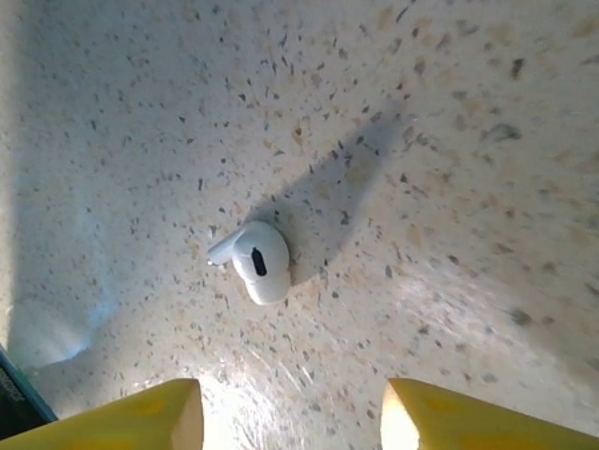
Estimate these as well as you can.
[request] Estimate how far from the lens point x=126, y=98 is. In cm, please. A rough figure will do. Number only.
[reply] 19
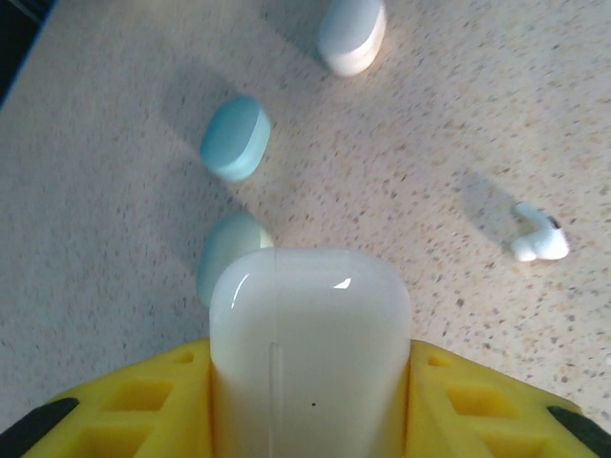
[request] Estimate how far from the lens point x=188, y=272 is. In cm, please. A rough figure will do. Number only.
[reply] 25
